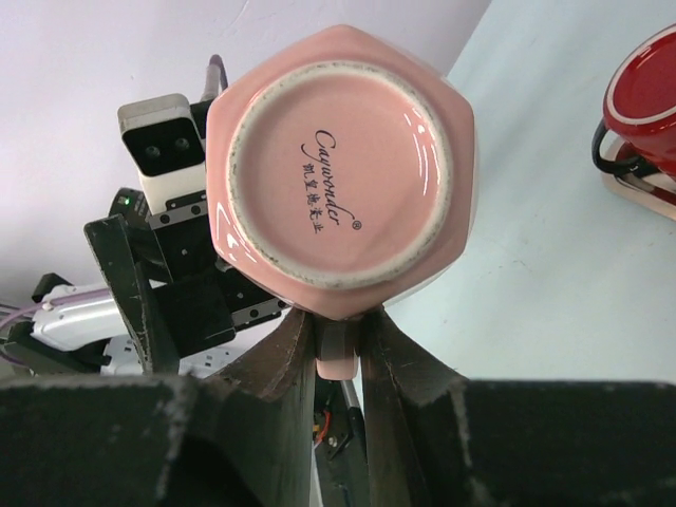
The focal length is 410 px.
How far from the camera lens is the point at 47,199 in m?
0.721

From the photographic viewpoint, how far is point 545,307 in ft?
1.273

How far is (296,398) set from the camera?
6.6cm

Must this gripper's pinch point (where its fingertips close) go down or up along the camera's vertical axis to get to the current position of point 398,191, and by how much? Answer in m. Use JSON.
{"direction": "up", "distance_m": 0.031}

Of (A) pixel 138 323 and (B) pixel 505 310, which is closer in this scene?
(A) pixel 138 323

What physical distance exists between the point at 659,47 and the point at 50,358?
637mm

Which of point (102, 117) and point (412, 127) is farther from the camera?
point (102, 117)

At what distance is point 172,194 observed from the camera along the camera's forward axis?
0.278 meters

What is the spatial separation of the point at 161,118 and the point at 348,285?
0.212 meters

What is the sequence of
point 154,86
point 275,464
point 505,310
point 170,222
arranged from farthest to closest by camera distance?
1. point 154,86
2. point 505,310
3. point 170,222
4. point 275,464

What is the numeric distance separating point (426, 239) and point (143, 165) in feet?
0.764

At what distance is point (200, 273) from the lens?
0.941ft

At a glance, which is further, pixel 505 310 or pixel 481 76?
pixel 481 76

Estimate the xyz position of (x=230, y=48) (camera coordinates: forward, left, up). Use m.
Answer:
(0.654, 0.179, 0.333)

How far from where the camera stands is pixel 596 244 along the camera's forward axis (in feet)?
1.193

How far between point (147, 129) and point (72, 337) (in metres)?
0.334

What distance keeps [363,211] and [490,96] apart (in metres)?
0.558

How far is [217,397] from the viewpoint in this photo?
1.49 inches

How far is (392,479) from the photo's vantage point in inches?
2.56

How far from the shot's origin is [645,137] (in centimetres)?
27.3

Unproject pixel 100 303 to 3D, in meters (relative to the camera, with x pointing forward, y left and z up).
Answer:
(0.437, 0.258, -0.050)

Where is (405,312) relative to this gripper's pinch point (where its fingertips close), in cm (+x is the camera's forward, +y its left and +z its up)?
(43.1, -8.8, -6.1)

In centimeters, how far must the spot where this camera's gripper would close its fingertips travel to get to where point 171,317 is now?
17.0

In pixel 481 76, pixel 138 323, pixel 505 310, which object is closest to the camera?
pixel 138 323

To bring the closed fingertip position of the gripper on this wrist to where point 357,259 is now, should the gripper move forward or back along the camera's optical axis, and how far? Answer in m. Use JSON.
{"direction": "back", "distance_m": 0.060}

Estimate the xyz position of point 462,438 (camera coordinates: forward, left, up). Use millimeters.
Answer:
(31, -9, -14)

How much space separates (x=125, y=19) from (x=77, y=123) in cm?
18.3
